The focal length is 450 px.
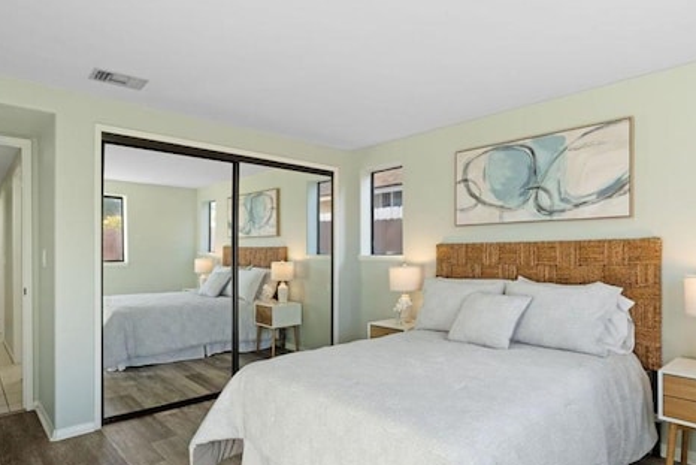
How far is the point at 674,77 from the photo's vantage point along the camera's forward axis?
9.17ft

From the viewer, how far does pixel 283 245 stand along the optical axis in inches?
169

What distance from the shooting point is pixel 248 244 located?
156 inches

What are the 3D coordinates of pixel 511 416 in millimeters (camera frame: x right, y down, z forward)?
(606, 687, 1658)

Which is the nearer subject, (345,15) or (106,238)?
(345,15)

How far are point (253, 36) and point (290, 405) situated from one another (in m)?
1.84

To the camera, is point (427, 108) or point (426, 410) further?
point (427, 108)

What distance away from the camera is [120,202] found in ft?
10.8

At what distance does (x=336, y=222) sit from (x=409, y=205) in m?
0.86

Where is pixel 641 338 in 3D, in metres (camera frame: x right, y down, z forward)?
(1.79, 0.66, 2.79)

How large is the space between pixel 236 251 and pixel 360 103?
5.39 feet

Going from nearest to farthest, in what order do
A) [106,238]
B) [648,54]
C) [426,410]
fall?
[426,410] < [648,54] < [106,238]

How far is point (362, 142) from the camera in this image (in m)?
4.56

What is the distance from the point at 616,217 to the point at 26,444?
4.10 m

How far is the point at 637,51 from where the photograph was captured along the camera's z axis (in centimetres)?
258

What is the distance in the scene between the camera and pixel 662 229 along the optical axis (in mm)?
2805

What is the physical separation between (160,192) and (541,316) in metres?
2.98

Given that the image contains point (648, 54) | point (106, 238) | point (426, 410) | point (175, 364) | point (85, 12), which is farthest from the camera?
point (175, 364)

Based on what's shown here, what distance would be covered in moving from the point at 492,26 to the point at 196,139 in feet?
7.82

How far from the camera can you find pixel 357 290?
482cm

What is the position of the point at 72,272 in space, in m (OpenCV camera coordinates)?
(-1.88, 0.28, 2.94)

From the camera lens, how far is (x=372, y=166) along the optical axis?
4.71m

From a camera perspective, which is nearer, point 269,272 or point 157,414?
point 157,414
